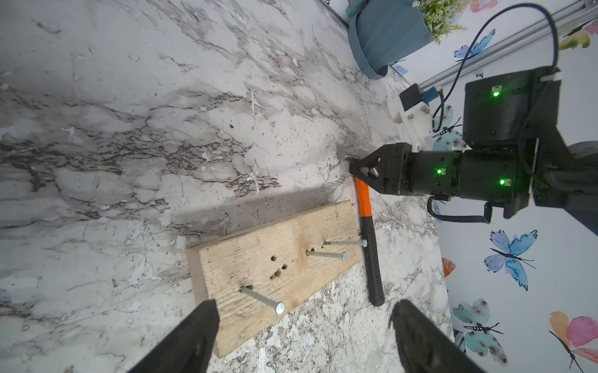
> If I'm looking through this camera, how far away is the nail at pixel (326, 255), in mm? A rough figure will do.
215 millimetres
> How far from the camera would you say the point at (116, 88) is, in mm? A rough figure will do.
170 millimetres
> Does the point at (468, 64) or the point at (359, 284) sit farther from the camera?
The point at (468, 64)
> For this image, is the point at (194, 29) less than 100 millimetres away from the camera? Yes or no?
No
> Out of the point at (284, 15) and the point at (291, 329), which is closer in?
The point at (291, 329)
> Along the viewing direction, how far away is the point at (363, 217), in mm? A rough figure will do.
363 millimetres
